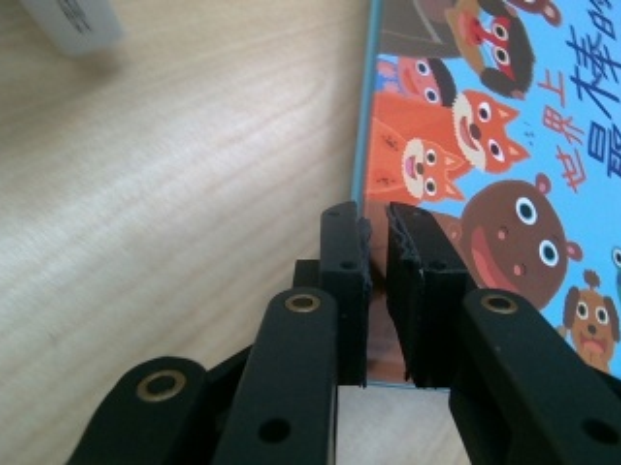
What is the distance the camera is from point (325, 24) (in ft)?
0.491

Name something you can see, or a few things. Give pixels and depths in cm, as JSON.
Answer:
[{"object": "book", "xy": [550, 146], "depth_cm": 15.8}]

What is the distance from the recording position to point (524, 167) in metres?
0.150

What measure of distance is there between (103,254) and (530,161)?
0.144 meters

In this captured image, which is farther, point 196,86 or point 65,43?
point 196,86

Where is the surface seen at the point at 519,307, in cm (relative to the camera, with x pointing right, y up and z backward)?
(3.5, -1.2, -6.8)

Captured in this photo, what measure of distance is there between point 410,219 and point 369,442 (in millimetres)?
67

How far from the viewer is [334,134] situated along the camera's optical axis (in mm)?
139

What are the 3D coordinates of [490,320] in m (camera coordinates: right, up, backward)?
(0.029, -0.014, -0.066)

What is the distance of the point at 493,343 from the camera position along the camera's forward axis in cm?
6.1

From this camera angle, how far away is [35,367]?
0.096 meters

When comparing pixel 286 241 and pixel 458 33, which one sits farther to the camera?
pixel 458 33

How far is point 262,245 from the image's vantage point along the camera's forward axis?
12.2 cm

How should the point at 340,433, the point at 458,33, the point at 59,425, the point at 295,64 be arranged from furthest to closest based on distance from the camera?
the point at 458,33 → the point at 295,64 → the point at 340,433 → the point at 59,425

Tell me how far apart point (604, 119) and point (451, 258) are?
147 mm

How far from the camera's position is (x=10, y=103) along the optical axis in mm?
107

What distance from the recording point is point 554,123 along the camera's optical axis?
6.41 inches

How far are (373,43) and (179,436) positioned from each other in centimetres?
13.8
